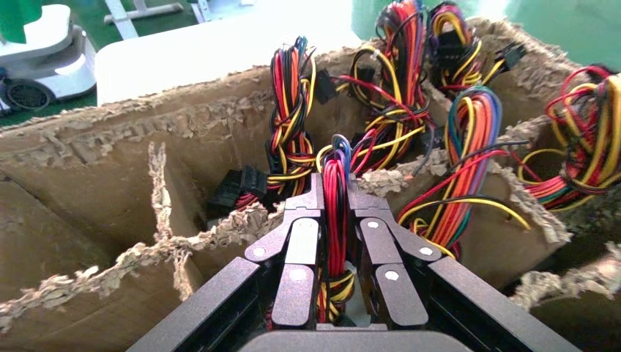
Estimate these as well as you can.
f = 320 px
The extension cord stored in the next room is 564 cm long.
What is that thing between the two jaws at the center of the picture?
A bundle of colored wires
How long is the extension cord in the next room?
The extension cord in the next room is 564 cm long.
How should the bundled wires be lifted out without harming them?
Gently, without yanking on single wires
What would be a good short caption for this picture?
Gripper reaching into a box of colorful cables
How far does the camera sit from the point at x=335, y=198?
140 millimetres
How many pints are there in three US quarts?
There are six pints in three US quarts.
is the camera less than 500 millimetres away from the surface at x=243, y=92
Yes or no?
Yes
